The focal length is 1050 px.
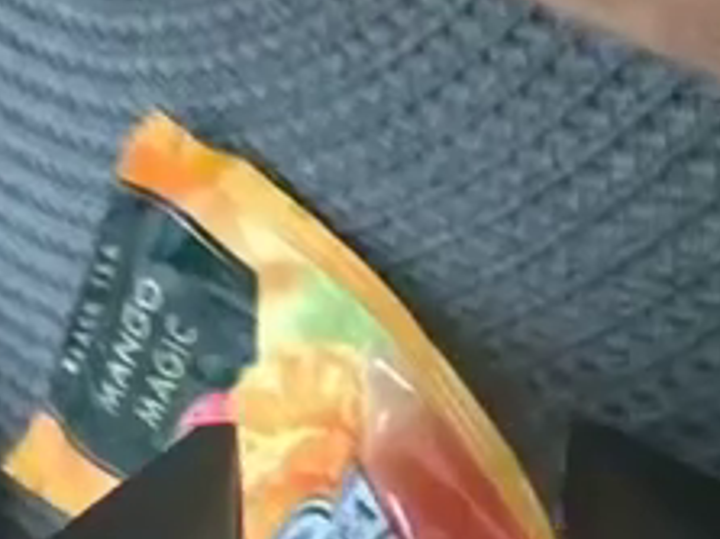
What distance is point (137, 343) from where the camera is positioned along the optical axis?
14.6 cm

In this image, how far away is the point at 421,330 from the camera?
0.393 ft

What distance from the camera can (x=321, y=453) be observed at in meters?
0.125

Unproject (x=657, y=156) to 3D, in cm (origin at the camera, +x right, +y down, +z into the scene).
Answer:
(2.9, -1.1, 10.4)

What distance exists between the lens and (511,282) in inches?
4.52

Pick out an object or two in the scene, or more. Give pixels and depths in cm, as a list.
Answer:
- orange tea bag (276, 495): 13.2 cm

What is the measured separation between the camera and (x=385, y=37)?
0.385ft

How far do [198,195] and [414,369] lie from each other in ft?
0.121

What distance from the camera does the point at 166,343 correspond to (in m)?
0.143

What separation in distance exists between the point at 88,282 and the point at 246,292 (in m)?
0.030

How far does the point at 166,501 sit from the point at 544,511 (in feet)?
0.142

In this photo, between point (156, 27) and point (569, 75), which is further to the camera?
point (156, 27)

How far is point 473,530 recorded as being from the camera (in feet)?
0.356

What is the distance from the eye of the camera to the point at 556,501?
0.381ft

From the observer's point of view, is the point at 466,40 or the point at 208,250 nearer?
the point at 466,40

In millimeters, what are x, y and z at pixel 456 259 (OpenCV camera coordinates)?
(11, -1, 118)

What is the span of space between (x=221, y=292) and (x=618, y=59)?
0.058 meters

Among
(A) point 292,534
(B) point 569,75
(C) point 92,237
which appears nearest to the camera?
(B) point 569,75
